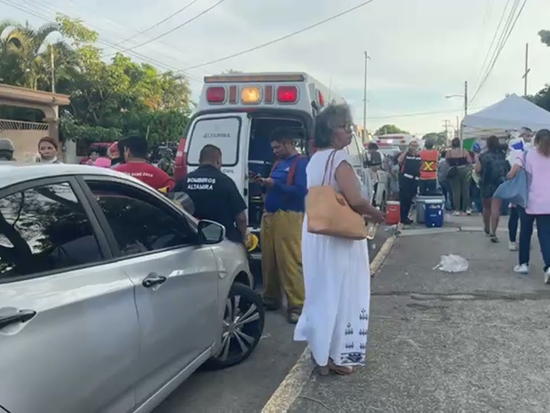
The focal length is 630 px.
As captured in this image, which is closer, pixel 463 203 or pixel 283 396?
pixel 283 396

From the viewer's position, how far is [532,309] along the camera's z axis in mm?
5976

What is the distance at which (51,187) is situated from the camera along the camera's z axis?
2.86 meters

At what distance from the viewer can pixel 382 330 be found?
5463 millimetres

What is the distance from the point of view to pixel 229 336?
4573 mm

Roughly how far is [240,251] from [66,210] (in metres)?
2.07

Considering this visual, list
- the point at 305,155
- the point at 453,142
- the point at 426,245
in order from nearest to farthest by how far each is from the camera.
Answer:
the point at 305,155 → the point at 426,245 → the point at 453,142

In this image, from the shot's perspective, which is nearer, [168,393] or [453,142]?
[168,393]

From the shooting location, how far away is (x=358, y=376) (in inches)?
173

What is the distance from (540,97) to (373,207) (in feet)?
86.4

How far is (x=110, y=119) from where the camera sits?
3284cm

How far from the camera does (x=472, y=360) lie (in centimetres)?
461

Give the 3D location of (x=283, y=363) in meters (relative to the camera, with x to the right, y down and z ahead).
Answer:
(0.06, 1.19, 4.74)

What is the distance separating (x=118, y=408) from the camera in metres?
2.88

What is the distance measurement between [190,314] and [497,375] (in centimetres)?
219

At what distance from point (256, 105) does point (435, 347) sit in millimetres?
3596

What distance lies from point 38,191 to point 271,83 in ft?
15.8

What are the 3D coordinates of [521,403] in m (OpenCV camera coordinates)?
(1.52, 1.21, 3.85)

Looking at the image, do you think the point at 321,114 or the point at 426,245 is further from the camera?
the point at 426,245

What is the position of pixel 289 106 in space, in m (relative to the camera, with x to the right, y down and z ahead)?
(0.16, -1.14, 7.17)

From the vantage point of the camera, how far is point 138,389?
307 cm

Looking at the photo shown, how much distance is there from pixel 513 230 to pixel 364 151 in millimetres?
3146

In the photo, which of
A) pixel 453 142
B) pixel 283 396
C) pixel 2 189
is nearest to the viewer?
pixel 2 189
